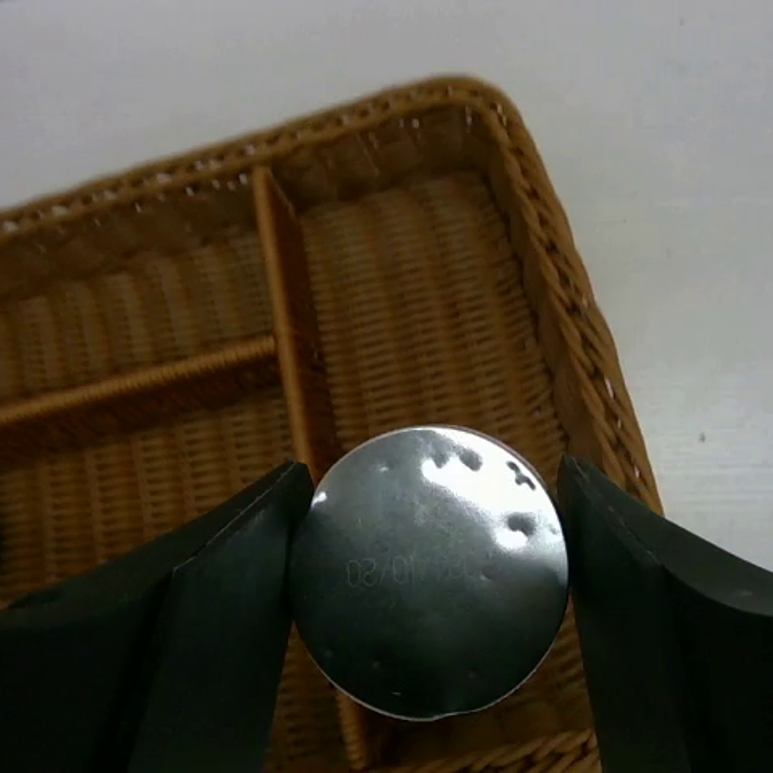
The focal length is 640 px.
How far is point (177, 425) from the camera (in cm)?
32.1
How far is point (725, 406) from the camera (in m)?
0.297
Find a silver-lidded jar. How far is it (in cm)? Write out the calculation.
Position in the image: (429, 564)
Edges: (416, 427), (440, 716)
Apparent span = sqrt((440 - 416)^2 + (716 - 427)^2) = 290 px
Physical span ≈ 5.2 cm
Distance = focal length * physical span / apparent span = 640 * 5.2 / 290 = 11.5 cm
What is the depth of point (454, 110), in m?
0.295
